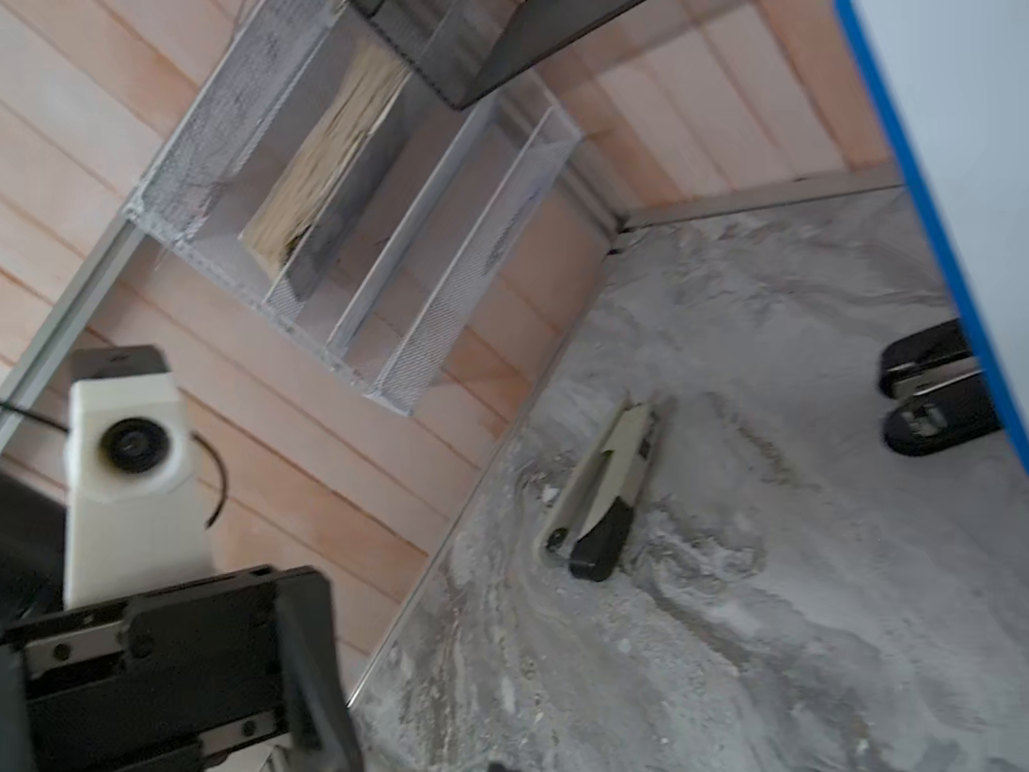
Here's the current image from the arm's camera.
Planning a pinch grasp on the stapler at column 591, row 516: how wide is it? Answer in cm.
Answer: approx. 5.7 centimetres
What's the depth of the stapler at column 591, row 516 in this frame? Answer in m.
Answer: approx. 0.524 metres
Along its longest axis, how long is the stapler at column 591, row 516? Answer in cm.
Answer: approx. 14.9 centimetres
